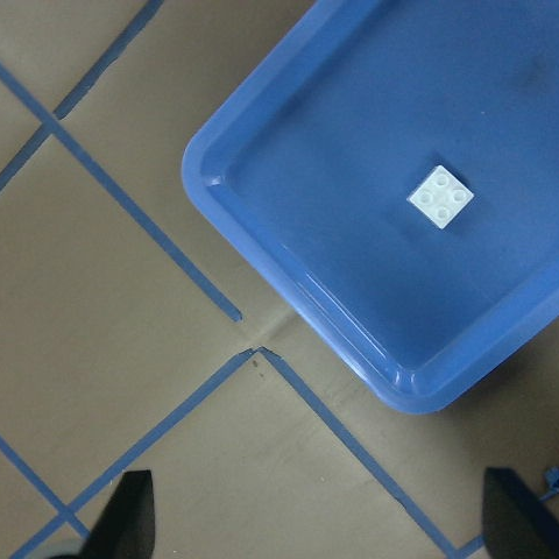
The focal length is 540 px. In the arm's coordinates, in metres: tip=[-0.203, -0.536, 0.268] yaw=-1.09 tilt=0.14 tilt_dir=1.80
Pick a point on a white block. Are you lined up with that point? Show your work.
White block: at (440, 197)
Spot straight below the gripper: (343, 336)
Error right in the image ≈ 0.068 m
Error up in the image ≈ 0.096 m
Image right, in the arm's axes = (cos(yaw), sin(yaw)) = (cos(-1.09), sin(-1.09)) = (0.462, -0.887)
Image up, in the arm's axes = (-sin(yaw), cos(yaw)) = (0.887, 0.462)
Move = error right · image right + error up · image up = 0.068 · (0.462, -0.887) + 0.096 · (0.887, 0.462) = (0.117, -0.016) m
New position = tip + move = (-0.203, -0.536) + (0.117, -0.016) = (-0.086, -0.552) m
Length of the move = √(0.117² + (-0.016)²) = 0.118 m
Lined up (within 0.02 m)? 0.118 ≥ 0.02, so no
